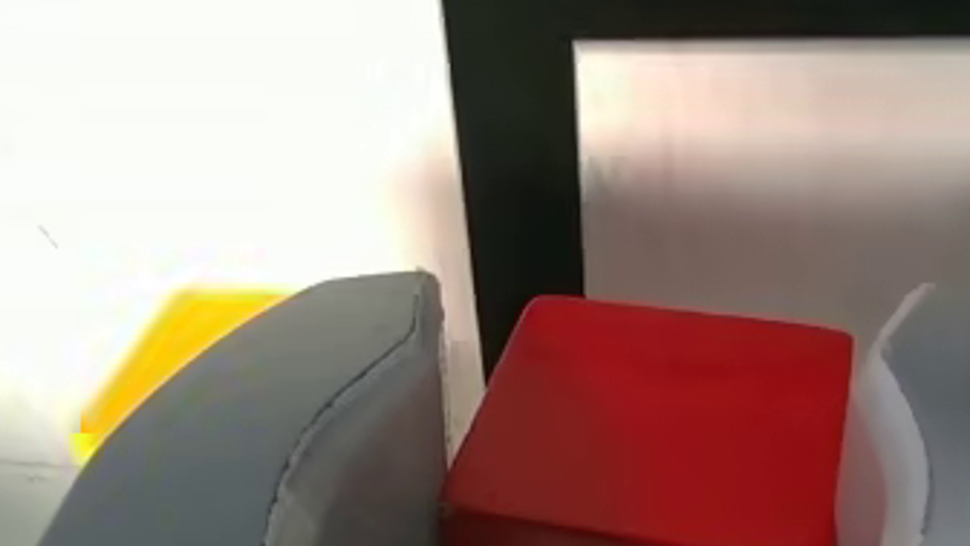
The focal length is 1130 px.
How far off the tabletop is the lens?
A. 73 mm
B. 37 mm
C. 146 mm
C
